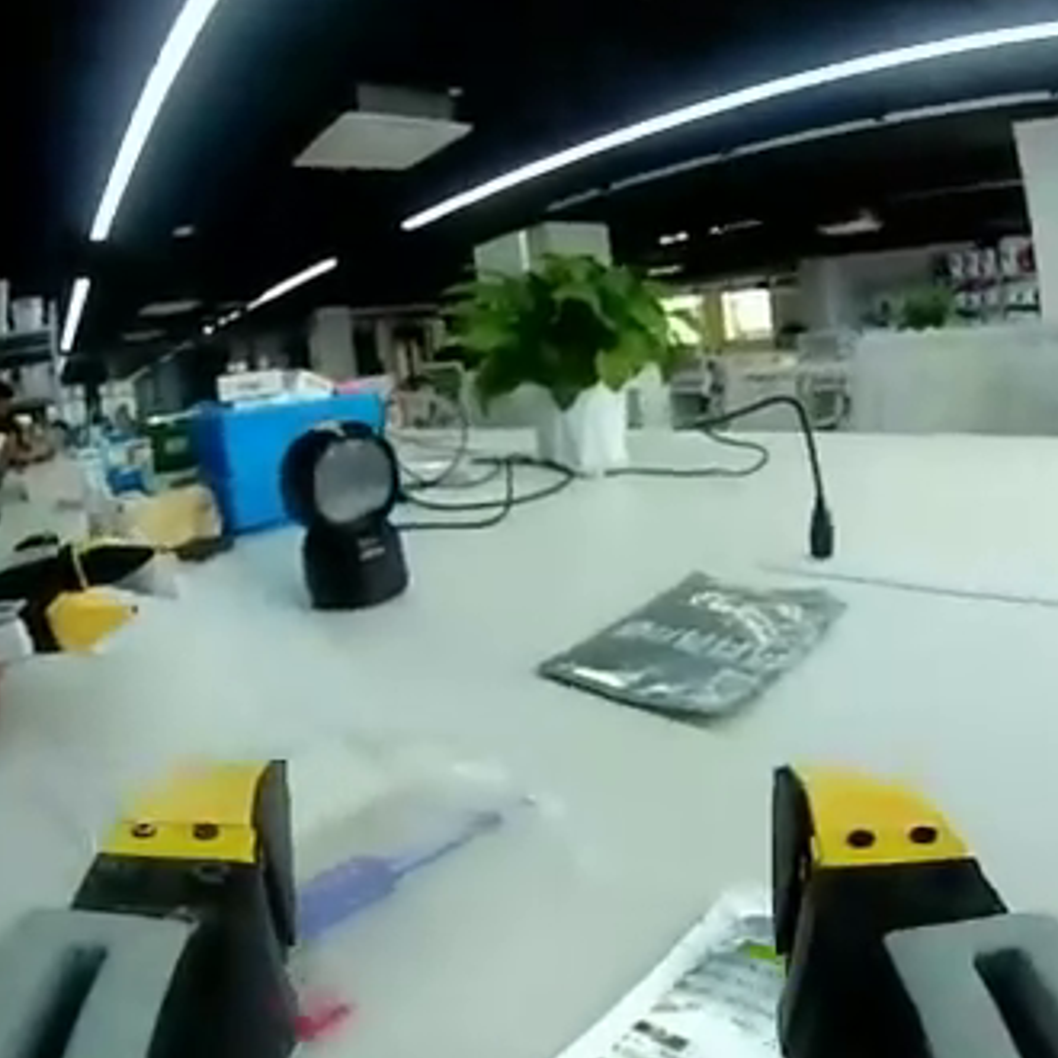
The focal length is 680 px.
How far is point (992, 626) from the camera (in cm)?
31.1
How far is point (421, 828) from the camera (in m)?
0.218
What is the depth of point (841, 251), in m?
5.096
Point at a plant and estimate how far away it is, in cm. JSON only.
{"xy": [578, 322], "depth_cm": 89.9}
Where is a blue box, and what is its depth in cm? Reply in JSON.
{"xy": [245, 440], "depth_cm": 73.6}
